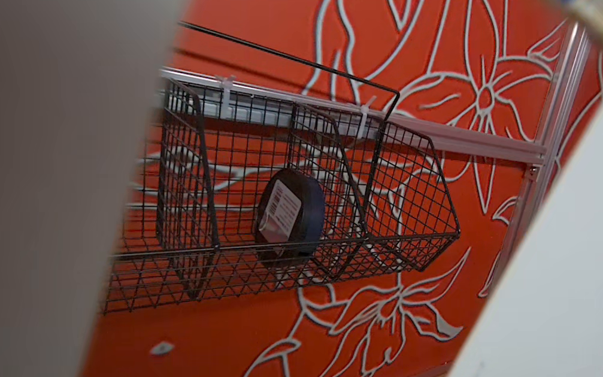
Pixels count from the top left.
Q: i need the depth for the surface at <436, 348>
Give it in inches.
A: about 27.2 inches
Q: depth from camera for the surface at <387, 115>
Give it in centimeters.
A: about 44.8 centimeters
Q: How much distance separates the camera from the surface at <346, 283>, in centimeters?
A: about 55.6 centimeters
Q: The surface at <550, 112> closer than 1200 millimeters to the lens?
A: yes
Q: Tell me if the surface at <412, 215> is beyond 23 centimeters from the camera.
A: yes
